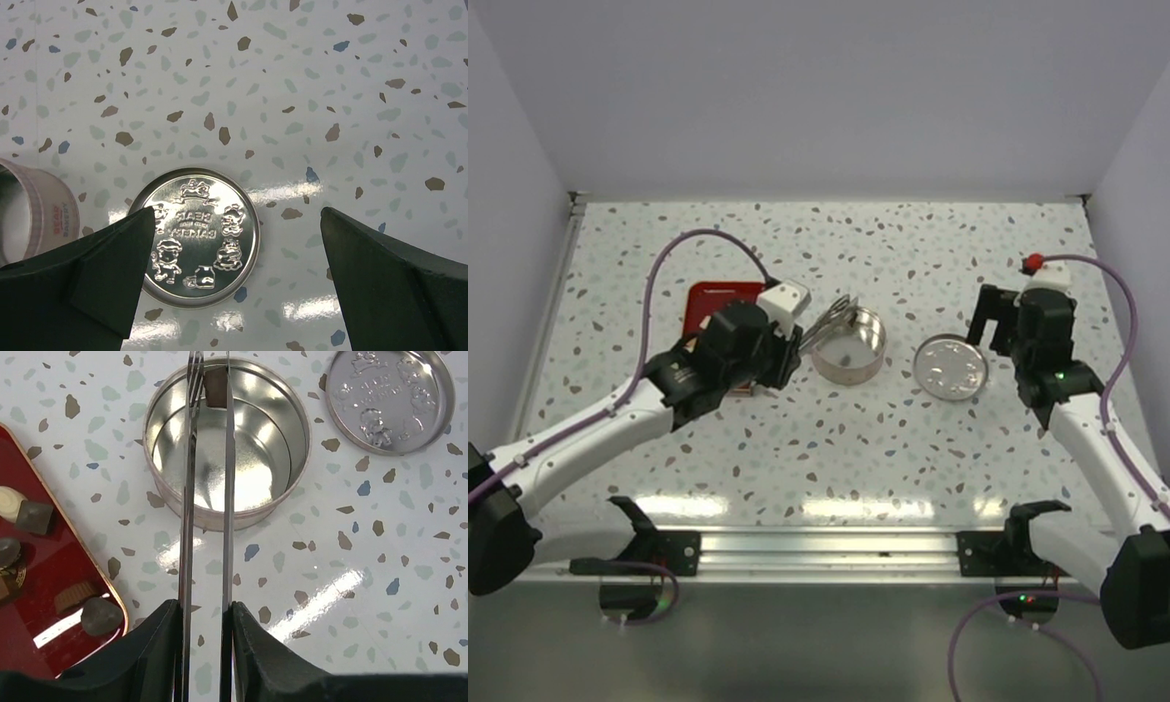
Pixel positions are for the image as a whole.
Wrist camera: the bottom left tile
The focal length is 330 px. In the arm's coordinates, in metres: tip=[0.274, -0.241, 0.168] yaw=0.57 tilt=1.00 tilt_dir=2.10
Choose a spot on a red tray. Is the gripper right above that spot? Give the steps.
Red tray: at (34, 625)
Going straight down, the gripper lands at: (201, 605)
Gap right in the image ≈ -0.146 m
Gap up in the image ≈ -0.019 m
Image right, in the arm's axes = (cos(yaw), sin(yaw)) = (cos(0.57), sin(0.57)) = (0.842, 0.540)
Image up, in the arm's axes = (-sin(yaw), cos(yaw)) = (-0.540, 0.842)
Move = gap right × image right + gap up × image up = -0.146 × (0.842, 0.540) + (-0.019) × (-0.540, 0.842) = (-0.113, -0.095) m
Target = tip + move = (0.274, -0.241) + (-0.113, -0.095) = (0.161, -0.336) m
Distance to move = √((-0.113)² + (-0.095)²) = 0.148 m
Lined up (within 0.02 m)? 0.148 ≥ 0.02, so no
